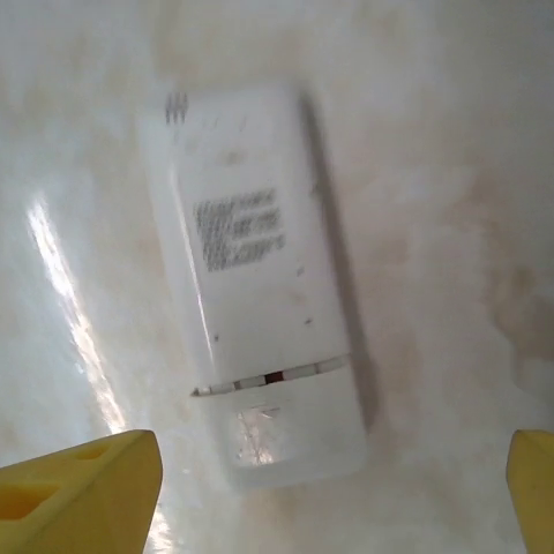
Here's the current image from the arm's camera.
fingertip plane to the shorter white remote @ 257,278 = 61 mm.
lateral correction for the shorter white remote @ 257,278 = Left.
